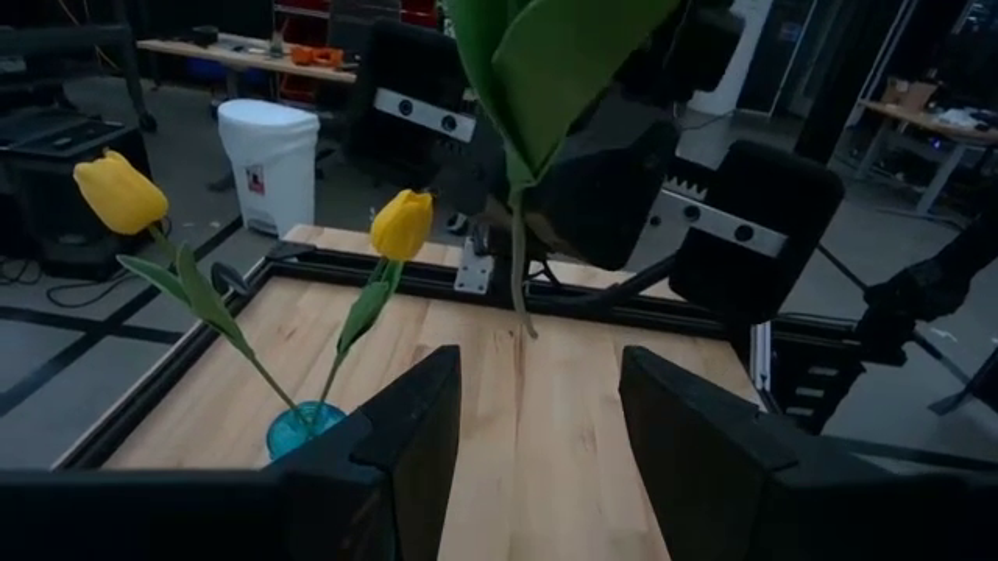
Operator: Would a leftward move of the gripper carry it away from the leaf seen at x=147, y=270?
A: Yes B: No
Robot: B
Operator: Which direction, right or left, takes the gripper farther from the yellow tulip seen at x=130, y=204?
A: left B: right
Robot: B
